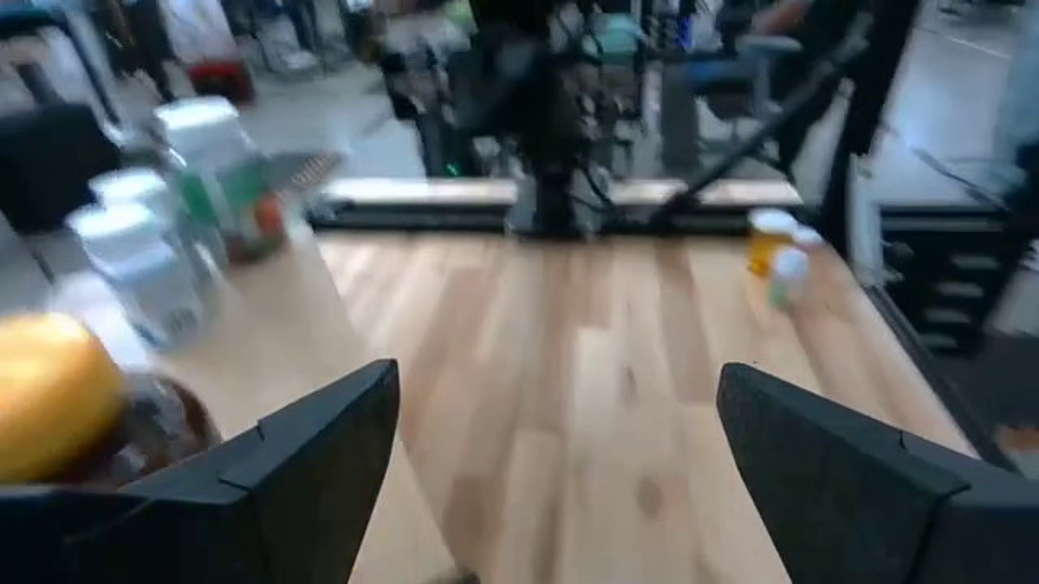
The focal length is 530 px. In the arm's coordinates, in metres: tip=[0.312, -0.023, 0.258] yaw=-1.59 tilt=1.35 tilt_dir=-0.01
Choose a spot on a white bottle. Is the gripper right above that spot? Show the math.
White bottle: pixel (138, 265)
Going straight down, the gripper lands: below the image
Gap right in the image ≈ -0.251 m
Gap up in the image ≈ 0.198 m
Image right, in the arm's axes = (cos(yaw), sin(yaw)) = (cos(-1.59), sin(-1.59)) = (-0.019, -1.000)
Image up, in the arm's axes = (-sin(yaw), cos(yaw)) = (1.000, -0.019)
Move = gap right · image right + gap up · image up = -0.251 · (-0.019, -1.000) + 0.198 · (1.000, -0.019) = (0.203, 0.247) m
New position = tip + move = (0.312, -0.023) + (0.203, 0.247) = (0.515, 0.224) m
Distance to move = √(0.203² + 0.247²) = 0.320 m
Lined up (within 0.02 m)? 0.320 ≥ 0.02, so no
